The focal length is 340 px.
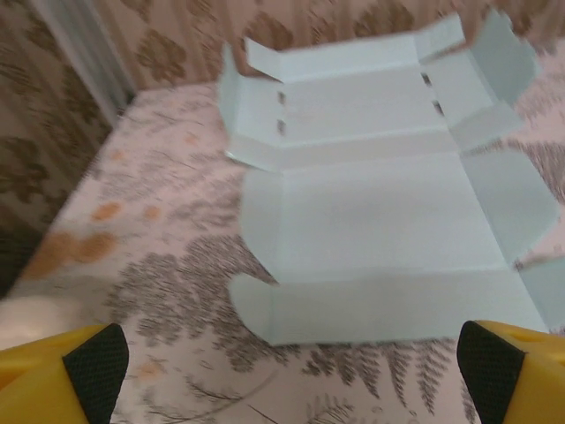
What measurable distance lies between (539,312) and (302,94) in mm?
281

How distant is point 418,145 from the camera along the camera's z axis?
288mm

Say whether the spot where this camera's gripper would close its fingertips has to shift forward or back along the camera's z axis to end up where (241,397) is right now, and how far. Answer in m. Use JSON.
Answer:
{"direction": "forward", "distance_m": 0.088}

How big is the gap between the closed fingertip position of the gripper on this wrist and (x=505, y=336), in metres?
0.051

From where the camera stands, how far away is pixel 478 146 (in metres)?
0.274

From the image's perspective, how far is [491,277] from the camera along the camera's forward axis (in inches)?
7.96

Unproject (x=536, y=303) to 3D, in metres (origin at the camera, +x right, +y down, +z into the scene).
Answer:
(0.138, 0.050, 0.187)

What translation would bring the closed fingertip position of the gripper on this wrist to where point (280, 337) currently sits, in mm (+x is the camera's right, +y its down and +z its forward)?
(-5, 37, 102)

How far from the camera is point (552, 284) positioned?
0.194 meters

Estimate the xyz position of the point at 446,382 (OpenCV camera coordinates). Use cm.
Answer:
(8.0, 8.5, 17.0)

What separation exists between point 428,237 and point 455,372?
0.085 meters

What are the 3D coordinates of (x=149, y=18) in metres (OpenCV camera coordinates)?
(-0.165, -0.236, 0.414)

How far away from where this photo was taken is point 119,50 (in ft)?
1.460

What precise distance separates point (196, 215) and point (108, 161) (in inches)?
5.63

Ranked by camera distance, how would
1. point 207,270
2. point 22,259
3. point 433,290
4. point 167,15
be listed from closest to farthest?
point 433,290
point 207,270
point 22,259
point 167,15

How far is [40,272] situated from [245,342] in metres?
0.181

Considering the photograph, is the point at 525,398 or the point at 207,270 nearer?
the point at 525,398

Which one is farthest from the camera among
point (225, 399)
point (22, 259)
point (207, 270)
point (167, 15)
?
point (167, 15)

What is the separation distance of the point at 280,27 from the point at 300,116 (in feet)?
0.481

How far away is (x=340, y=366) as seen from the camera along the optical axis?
0.604 ft

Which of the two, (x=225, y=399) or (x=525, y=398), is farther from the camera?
(x=225, y=399)

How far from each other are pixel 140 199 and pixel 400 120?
0.799ft

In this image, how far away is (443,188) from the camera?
253 millimetres

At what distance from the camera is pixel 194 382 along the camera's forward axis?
0.191m

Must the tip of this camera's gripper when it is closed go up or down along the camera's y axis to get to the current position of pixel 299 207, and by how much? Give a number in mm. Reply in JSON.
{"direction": "up", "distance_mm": 38}

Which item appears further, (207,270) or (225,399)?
(207,270)

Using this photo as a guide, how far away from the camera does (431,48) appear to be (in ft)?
1.147
